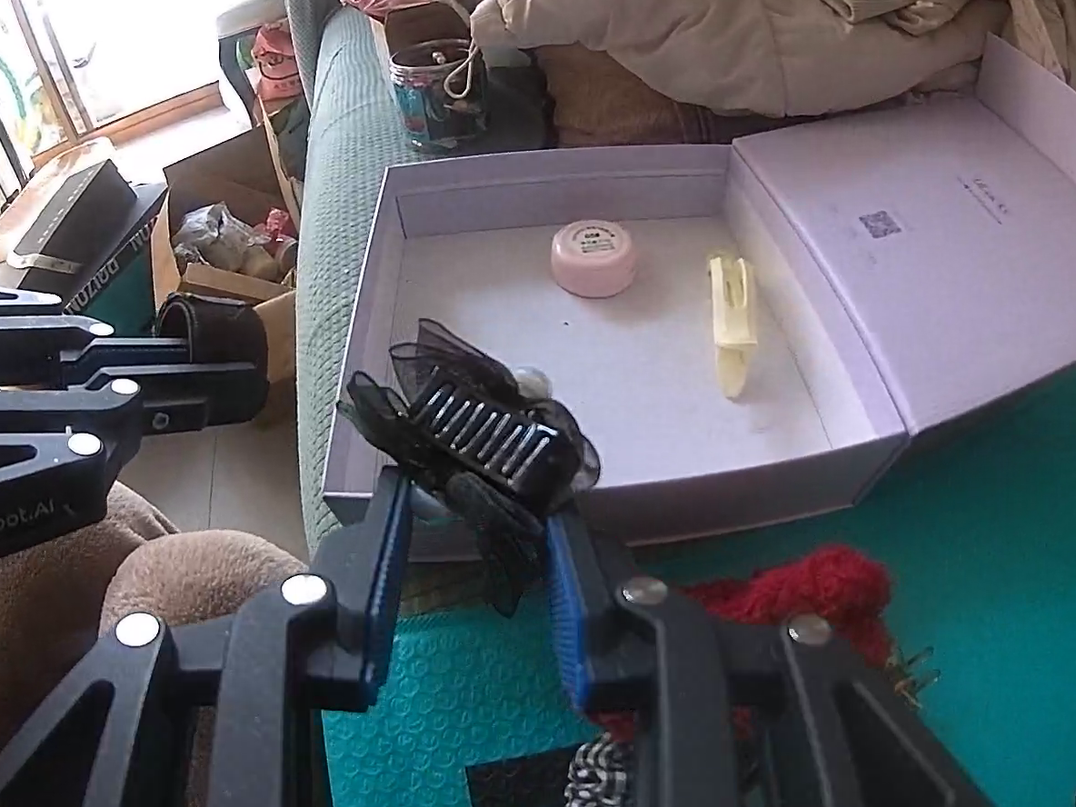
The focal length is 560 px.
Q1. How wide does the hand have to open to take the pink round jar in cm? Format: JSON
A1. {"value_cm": 4.9}

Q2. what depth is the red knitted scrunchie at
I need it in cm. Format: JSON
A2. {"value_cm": 12.9}

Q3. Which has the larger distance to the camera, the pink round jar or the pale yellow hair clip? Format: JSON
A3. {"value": "pink round jar"}

